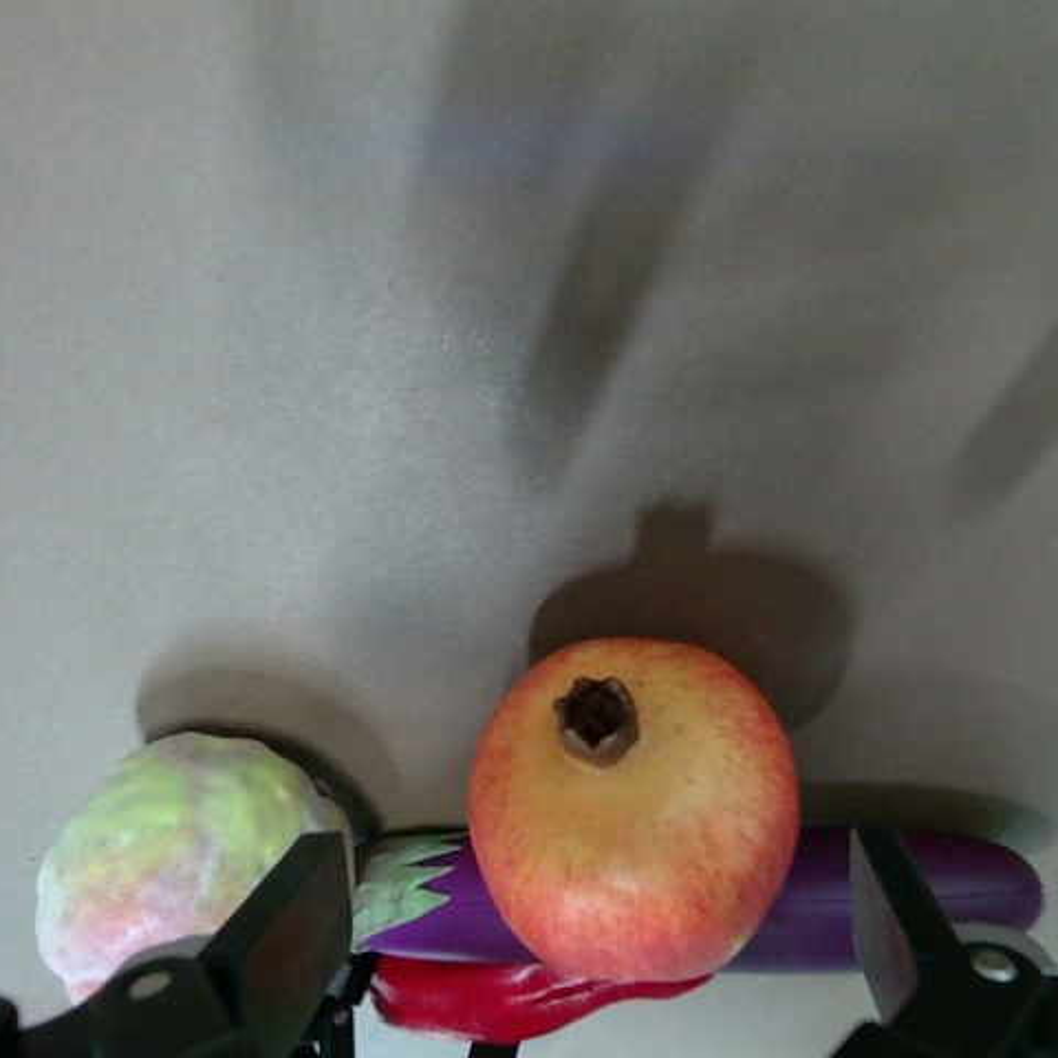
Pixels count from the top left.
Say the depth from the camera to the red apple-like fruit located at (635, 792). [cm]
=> ~16.9 cm
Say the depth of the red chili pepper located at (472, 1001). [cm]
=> ~28.0 cm
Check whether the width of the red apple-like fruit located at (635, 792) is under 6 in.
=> yes
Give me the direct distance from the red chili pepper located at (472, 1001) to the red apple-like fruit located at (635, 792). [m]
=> ~0.162 m
